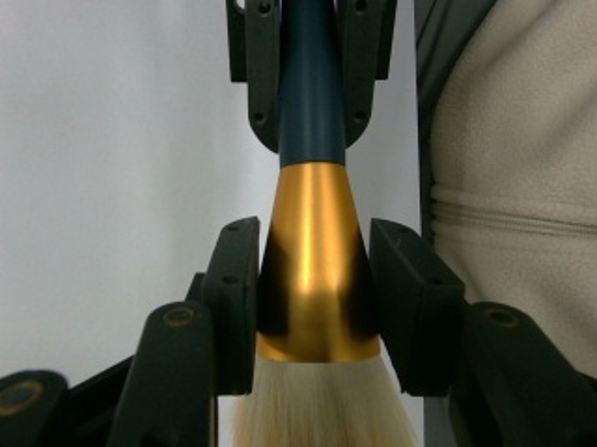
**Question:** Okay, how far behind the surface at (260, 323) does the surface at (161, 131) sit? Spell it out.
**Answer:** One hundred eleven millimetres.

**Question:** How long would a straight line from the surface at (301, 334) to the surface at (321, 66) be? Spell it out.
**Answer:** Fifty-eight millimetres.

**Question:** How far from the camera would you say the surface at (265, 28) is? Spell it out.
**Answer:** Eighty-five millimetres.

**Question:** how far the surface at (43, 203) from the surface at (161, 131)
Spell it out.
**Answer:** Sixty-eight millimetres.

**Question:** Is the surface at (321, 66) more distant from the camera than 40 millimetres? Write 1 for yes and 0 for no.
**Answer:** 1

